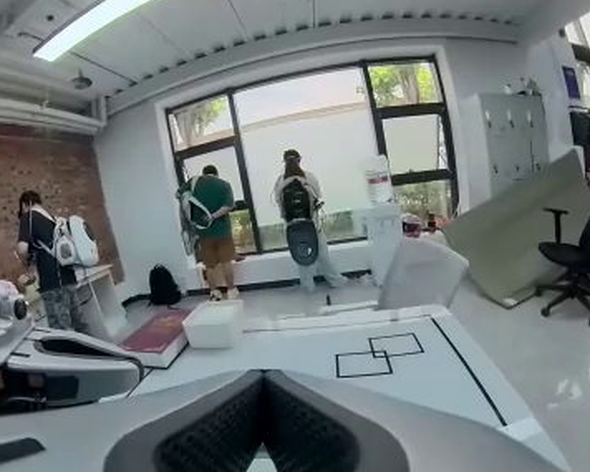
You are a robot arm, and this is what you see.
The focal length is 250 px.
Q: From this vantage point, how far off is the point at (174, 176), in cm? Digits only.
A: 314.4
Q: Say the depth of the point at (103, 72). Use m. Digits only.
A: 2.135
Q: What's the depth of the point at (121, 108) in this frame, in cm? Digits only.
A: 275.3
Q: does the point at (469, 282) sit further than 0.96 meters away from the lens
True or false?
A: true
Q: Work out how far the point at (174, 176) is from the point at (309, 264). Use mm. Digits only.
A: 2192
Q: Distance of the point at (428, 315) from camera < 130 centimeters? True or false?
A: true
